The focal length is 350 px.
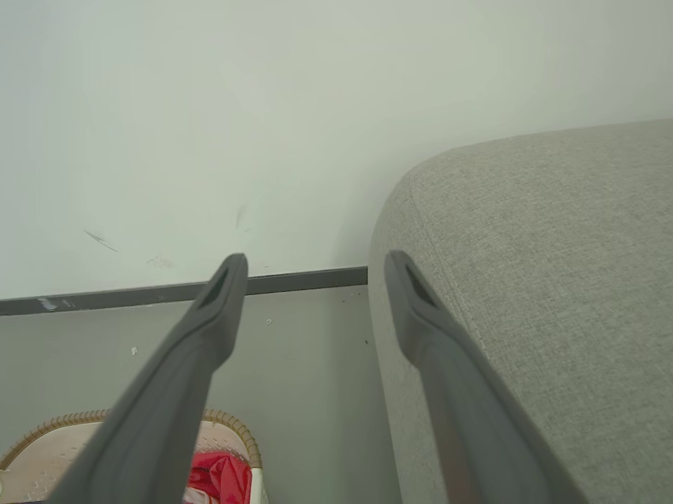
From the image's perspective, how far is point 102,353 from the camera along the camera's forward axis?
576 mm

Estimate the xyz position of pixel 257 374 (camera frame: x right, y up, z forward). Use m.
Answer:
(-0.123, -0.193, 0.537)

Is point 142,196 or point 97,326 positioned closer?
point 142,196

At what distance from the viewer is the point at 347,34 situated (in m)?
0.38

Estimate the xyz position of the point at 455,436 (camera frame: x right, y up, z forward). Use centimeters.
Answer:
(2.2, -3.4, 6.6)

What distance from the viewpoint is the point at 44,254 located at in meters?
0.56

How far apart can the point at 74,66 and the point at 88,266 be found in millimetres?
359

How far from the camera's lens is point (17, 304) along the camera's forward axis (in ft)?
2.09

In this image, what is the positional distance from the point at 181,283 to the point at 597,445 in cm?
62.7

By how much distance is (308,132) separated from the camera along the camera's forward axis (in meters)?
0.45

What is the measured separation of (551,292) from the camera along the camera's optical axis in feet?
0.63

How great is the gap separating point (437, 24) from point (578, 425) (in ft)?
1.27

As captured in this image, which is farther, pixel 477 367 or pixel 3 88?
pixel 3 88

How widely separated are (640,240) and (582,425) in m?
0.11

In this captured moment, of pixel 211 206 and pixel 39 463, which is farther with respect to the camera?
pixel 211 206

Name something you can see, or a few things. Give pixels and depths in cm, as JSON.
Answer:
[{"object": "basket", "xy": [58, 426], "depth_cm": 34.1}, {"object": "seat", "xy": [585, 280], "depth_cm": 19.0}, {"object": "dark skirting strip", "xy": [94, 299], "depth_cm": 64.2}]

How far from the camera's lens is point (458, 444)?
64 millimetres

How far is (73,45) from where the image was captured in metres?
0.36
